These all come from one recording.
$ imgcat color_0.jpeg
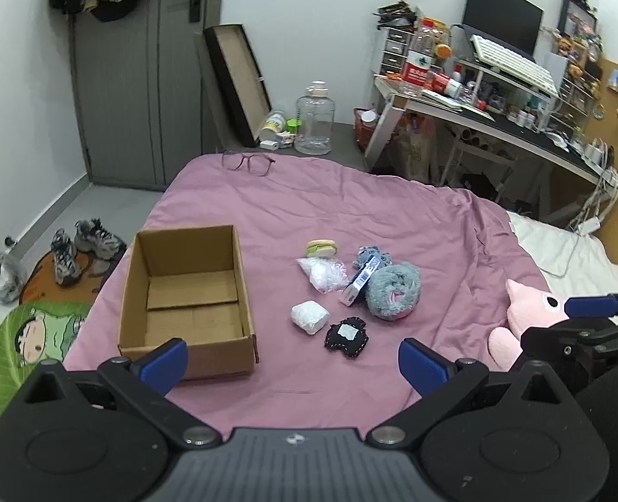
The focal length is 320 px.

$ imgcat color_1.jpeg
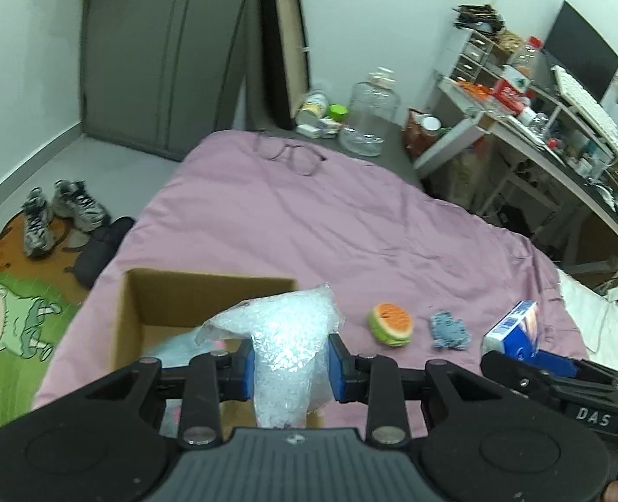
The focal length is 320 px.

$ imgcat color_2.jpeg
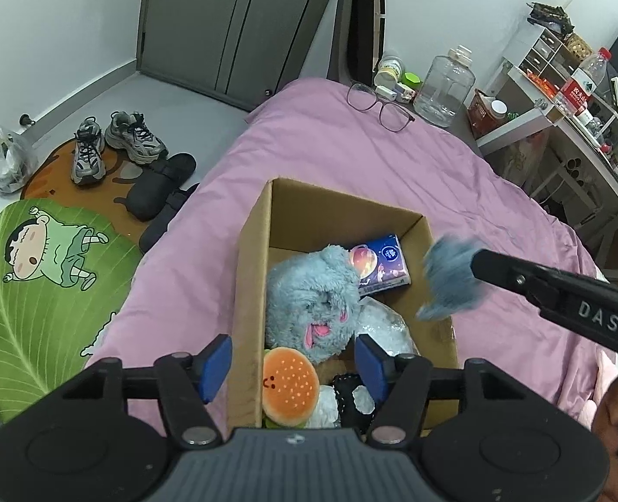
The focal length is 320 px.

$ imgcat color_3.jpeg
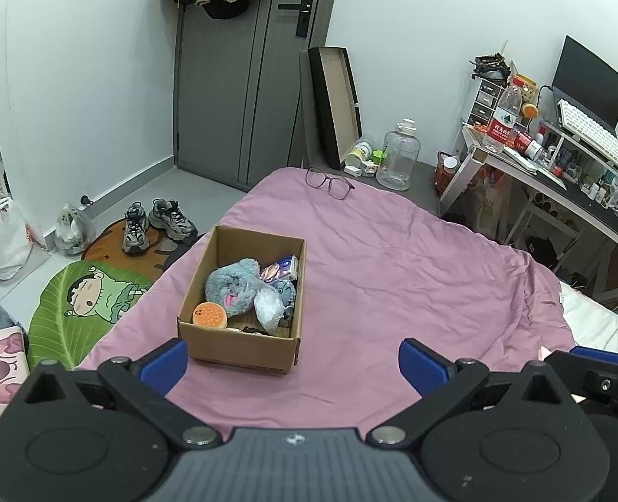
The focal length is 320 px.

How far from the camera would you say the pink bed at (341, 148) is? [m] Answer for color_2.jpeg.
0.477

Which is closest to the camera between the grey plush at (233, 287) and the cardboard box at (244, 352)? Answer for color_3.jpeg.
cardboard box

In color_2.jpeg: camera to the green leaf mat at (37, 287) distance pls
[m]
0.599

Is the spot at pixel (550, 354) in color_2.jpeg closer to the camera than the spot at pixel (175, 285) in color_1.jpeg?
no

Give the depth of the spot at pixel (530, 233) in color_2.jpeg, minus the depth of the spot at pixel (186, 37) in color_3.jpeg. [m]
-0.746

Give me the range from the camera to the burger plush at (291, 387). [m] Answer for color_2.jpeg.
0.213

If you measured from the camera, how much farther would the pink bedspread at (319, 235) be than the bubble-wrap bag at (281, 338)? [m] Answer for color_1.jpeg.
0.352

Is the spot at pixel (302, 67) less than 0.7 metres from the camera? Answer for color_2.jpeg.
no

